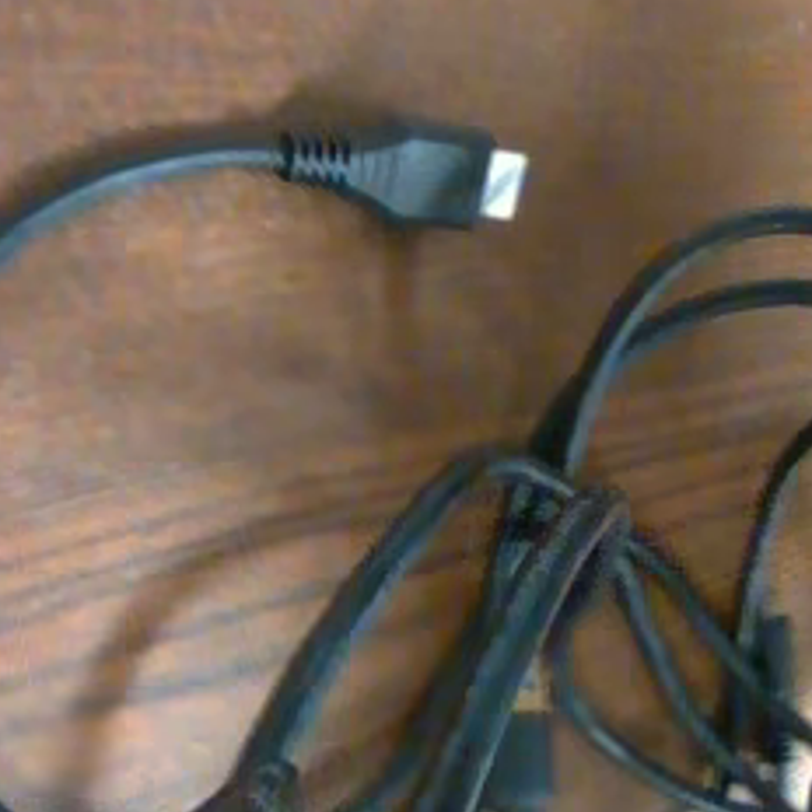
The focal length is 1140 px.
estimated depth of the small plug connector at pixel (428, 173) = 230 mm
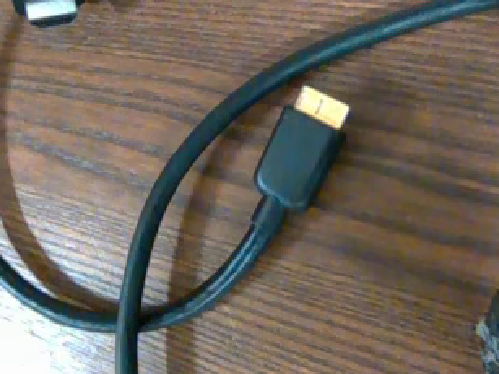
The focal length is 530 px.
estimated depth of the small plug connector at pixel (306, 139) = 122 mm
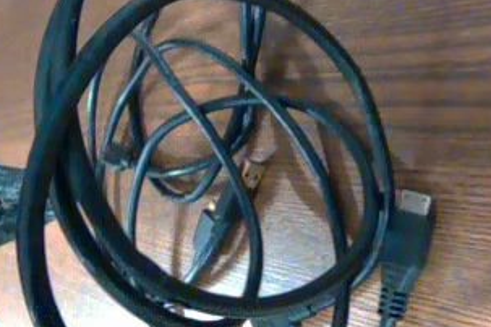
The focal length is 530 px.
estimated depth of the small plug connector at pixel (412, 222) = 183 mm
